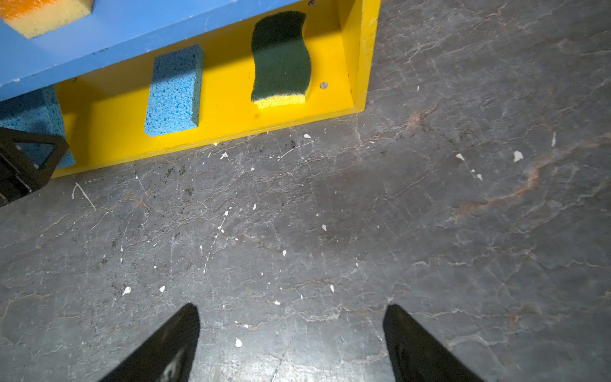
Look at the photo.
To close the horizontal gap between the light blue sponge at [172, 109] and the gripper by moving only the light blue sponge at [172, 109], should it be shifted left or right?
right
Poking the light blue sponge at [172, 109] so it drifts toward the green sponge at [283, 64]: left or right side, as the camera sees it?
left
